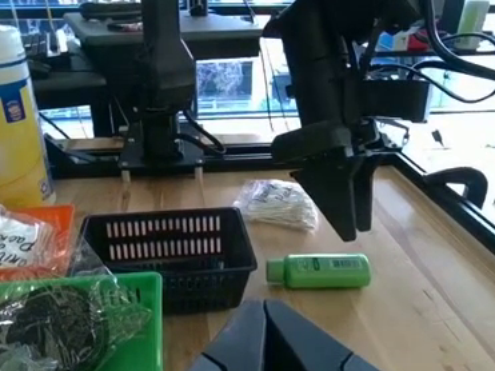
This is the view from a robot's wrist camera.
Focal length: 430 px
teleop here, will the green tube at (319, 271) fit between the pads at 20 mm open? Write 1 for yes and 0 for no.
0
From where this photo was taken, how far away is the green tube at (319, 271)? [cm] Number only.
41
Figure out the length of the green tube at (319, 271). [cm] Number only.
10
